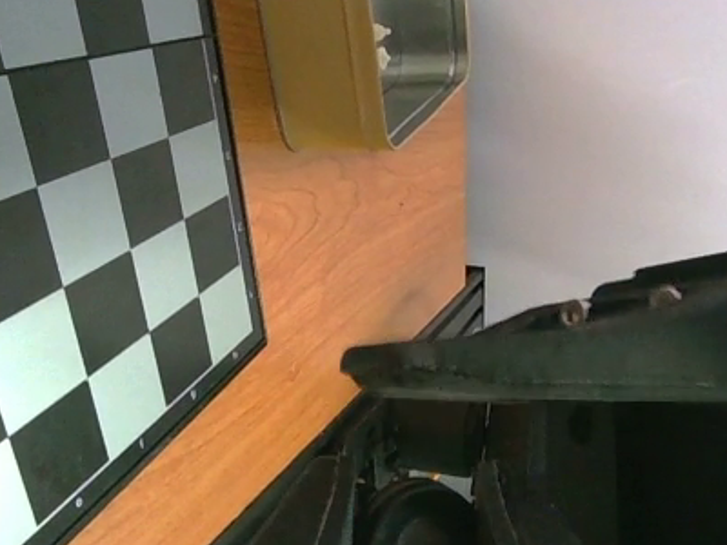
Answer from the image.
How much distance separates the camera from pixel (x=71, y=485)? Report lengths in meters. I'd say 0.230m.
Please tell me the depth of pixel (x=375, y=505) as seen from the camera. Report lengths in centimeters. 8.5cm.
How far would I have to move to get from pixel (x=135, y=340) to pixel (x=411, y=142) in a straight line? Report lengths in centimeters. Somewhere around 35.9cm.
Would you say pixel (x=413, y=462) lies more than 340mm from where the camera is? yep
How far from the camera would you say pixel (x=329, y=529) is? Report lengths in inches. Maybe 2.8in.
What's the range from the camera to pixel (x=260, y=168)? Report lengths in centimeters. 35.5cm.
